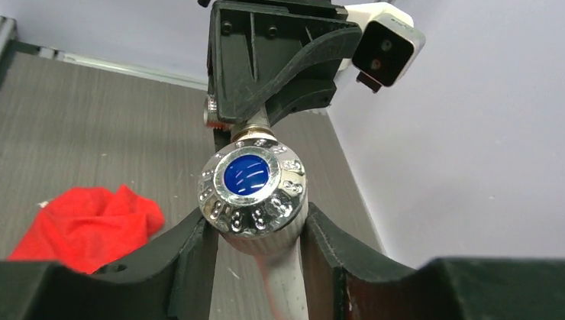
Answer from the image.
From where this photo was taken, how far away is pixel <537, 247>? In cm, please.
The depth is 47.9 cm.
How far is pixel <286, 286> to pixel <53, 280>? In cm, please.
About 11.6 cm.
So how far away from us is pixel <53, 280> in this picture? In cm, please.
It's 3.4 cm away.
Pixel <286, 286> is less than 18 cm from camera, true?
yes
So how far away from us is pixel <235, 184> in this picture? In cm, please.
I'd say 11.1 cm.
